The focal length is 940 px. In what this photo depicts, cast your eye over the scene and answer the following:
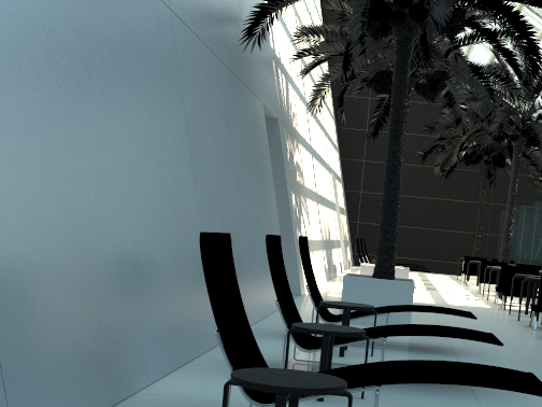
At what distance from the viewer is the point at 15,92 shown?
5.23 meters

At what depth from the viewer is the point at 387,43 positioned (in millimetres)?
18711

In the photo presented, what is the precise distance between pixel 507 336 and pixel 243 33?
18.2ft

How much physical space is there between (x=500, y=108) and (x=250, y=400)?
76.4 feet

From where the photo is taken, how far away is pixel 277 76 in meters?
18.7

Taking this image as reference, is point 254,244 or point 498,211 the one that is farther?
point 498,211

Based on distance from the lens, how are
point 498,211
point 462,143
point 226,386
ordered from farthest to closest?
point 498,211 > point 462,143 > point 226,386

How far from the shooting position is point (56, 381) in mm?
5056

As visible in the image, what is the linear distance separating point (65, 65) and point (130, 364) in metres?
1.97

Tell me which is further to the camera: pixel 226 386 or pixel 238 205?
pixel 238 205

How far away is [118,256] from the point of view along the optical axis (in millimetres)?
6549

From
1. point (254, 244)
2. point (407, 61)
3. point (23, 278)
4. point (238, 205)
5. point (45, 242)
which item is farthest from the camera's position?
point (407, 61)

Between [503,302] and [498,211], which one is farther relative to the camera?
[498,211]

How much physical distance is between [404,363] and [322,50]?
13.6 m

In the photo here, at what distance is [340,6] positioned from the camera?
18.3m

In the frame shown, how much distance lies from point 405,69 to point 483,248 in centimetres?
2502

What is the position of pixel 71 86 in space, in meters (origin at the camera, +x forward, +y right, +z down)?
(6.17, -1.24, -0.71)

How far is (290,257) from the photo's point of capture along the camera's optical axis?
17.6 meters

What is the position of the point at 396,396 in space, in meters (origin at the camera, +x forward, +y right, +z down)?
(7.11, 0.97, 1.49)

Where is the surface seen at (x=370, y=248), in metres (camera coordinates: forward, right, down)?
(38.06, 4.04, 1.80)

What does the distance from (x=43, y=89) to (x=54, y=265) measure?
1.04 meters

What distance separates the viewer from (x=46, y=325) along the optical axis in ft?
16.6

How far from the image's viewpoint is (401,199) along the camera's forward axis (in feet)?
125
